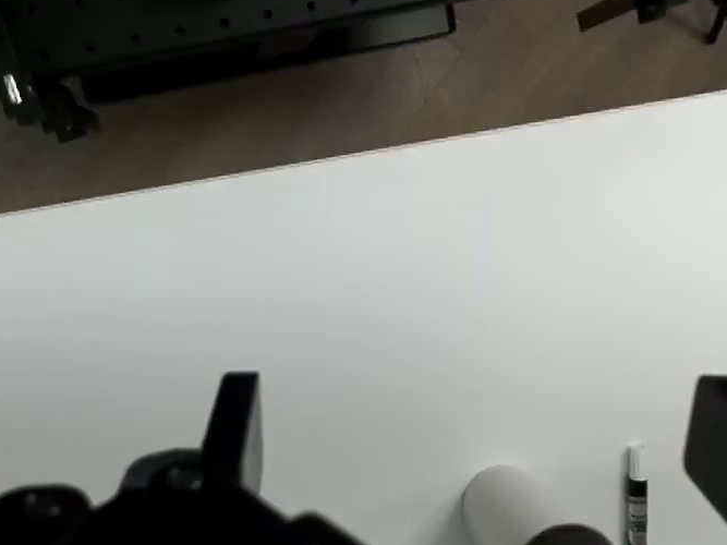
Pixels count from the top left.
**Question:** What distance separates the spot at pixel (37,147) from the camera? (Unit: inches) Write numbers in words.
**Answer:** Fifty-one inches

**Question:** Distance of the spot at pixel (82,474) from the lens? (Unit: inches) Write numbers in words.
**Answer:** Twenty-four inches

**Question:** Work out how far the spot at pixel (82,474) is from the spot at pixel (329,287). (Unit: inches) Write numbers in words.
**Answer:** Ten inches

